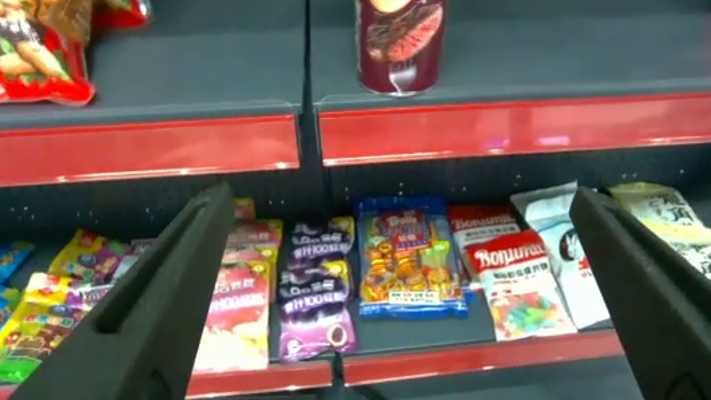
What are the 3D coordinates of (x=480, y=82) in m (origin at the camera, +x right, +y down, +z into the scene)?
(0.099, -0.092, 0.349)

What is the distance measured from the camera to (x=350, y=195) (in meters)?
0.791

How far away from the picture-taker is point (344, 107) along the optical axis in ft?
1.096

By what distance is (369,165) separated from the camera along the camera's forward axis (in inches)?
30.03

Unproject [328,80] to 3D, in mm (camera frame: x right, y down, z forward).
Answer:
(-22, -96, 363)

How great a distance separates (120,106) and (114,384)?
324mm

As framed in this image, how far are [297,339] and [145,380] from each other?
0.580 m

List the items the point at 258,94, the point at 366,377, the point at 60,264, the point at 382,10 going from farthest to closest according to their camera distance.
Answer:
the point at 60,264, the point at 366,377, the point at 258,94, the point at 382,10

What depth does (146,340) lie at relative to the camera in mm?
76

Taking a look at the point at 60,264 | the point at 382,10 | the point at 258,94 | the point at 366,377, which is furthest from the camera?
the point at 60,264

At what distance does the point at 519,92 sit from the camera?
0.338 metres

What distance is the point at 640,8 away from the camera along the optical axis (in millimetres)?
459

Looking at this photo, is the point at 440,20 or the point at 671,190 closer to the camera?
the point at 440,20

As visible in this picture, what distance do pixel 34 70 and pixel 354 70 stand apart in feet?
0.784

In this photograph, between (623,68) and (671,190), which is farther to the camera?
(671,190)

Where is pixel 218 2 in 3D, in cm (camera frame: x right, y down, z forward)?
(-14.9, -21.5, 49.6)

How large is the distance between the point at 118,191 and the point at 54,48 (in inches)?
18.79

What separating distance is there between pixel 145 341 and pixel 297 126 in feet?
0.895

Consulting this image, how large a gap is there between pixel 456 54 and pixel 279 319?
452mm

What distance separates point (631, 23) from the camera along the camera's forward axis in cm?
43.3

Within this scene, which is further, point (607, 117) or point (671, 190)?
point (671, 190)

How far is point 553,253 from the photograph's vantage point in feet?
2.275

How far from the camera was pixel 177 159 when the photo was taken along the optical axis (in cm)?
33.7
